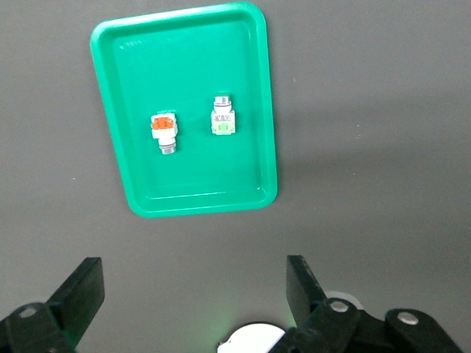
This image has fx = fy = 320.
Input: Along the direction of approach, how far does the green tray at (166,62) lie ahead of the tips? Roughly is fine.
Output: 14 inches
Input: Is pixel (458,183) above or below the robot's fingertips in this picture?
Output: above
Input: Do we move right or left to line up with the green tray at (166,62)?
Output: left
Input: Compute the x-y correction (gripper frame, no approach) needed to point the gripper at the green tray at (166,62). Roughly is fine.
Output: 3 inches left, 7 inches up
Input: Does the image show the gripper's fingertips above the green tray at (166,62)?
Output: no
